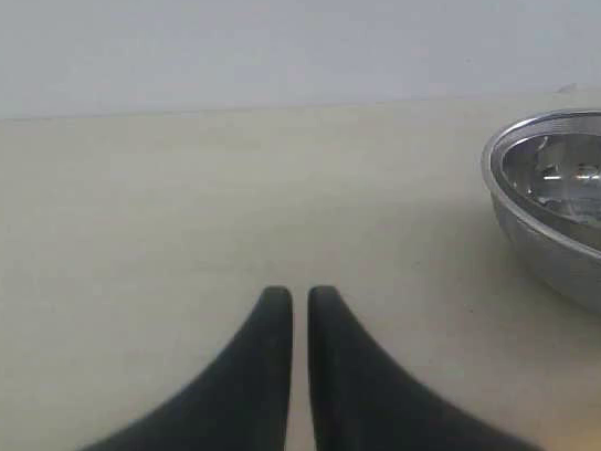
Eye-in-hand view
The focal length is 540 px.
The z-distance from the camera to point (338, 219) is 46 centimeters.
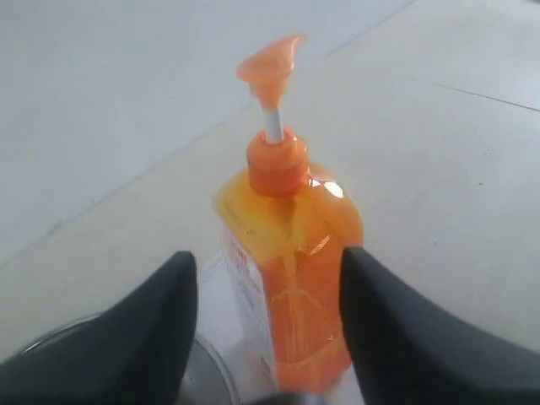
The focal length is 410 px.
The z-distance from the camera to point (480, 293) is 42 centimeters.
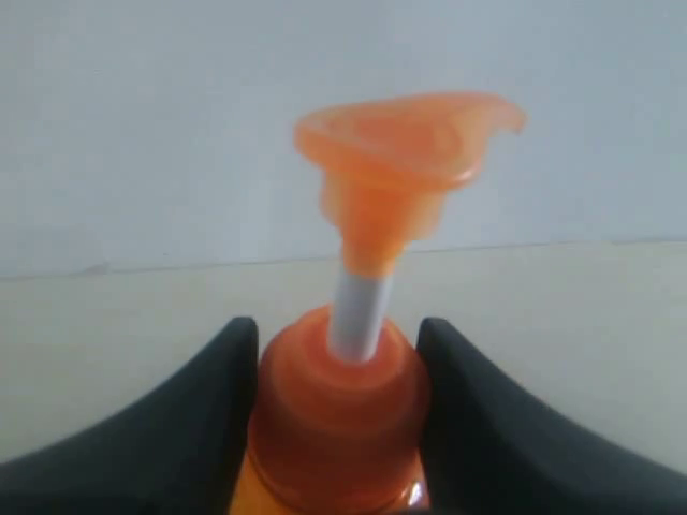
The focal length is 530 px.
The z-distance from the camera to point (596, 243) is 65 centimeters.
